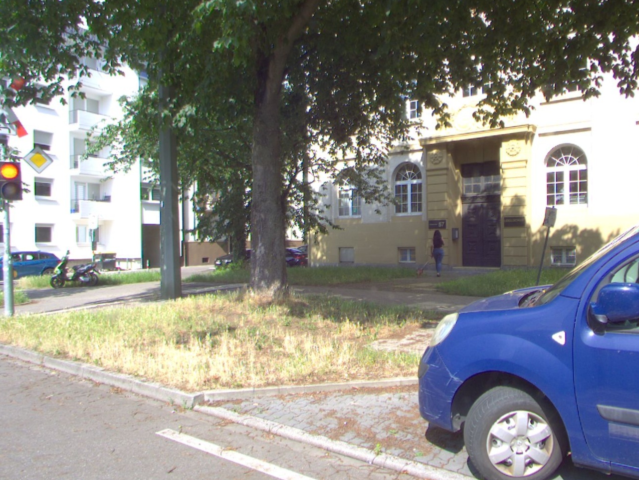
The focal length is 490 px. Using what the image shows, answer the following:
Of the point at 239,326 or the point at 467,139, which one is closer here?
the point at 239,326

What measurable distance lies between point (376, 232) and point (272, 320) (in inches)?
584

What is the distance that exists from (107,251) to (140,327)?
27318 millimetres

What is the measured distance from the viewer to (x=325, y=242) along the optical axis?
24.6 metres

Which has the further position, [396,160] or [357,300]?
[396,160]

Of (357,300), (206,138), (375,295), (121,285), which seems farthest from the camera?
(121,285)

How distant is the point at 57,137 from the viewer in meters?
32.7

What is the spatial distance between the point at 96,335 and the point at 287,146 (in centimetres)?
931

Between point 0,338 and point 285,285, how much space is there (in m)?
4.74

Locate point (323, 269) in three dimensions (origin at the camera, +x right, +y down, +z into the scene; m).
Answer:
(0.21, 1.17, 19.94)

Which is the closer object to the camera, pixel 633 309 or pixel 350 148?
pixel 633 309

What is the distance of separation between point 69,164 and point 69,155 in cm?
56

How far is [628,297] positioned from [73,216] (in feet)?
117

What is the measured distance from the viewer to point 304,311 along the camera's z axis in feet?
29.3

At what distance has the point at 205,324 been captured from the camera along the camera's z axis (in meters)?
8.04

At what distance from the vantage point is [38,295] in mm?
15572

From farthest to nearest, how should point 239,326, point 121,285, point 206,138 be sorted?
point 121,285
point 206,138
point 239,326

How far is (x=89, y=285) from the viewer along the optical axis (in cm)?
1910

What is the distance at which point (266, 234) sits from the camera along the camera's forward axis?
9.93 m

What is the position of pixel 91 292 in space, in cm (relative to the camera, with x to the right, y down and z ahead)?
(-688, 154, 1542)

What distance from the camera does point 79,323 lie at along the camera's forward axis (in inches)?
310

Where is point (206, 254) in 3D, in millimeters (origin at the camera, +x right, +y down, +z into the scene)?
(-8707, 1110, 39003)

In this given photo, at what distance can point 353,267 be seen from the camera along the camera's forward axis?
64.3 feet
